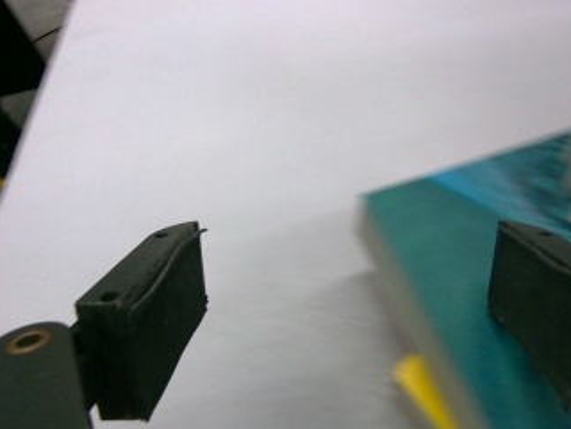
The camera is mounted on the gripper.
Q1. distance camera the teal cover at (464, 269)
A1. about 109 millimetres

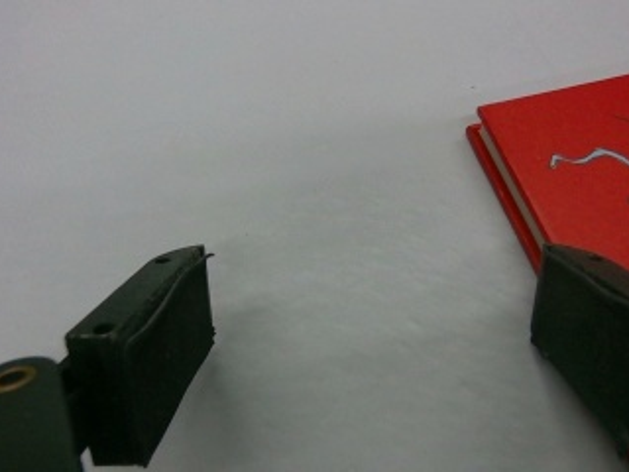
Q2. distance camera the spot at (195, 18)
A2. about 171 millimetres

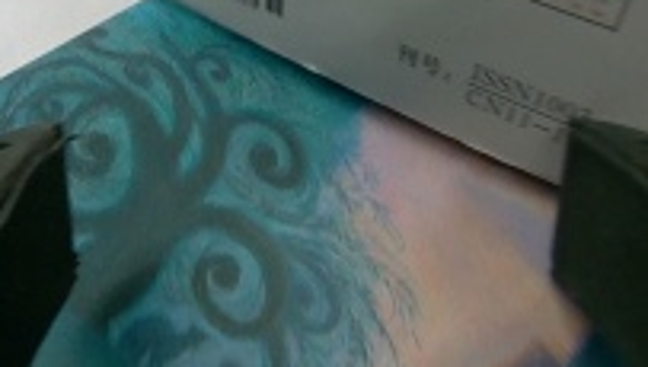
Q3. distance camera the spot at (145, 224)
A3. about 161 millimetres

